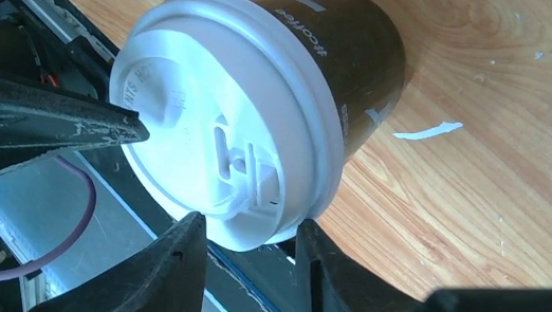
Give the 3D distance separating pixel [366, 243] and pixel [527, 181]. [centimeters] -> Approximately 9.9 centimeters.
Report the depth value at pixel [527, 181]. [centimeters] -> Roughly 19.4 centimeters from the viewpoint.
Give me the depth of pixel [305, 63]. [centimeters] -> 12.9 centimeters or so.
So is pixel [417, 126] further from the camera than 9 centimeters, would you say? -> Yes
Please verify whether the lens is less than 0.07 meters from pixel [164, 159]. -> No
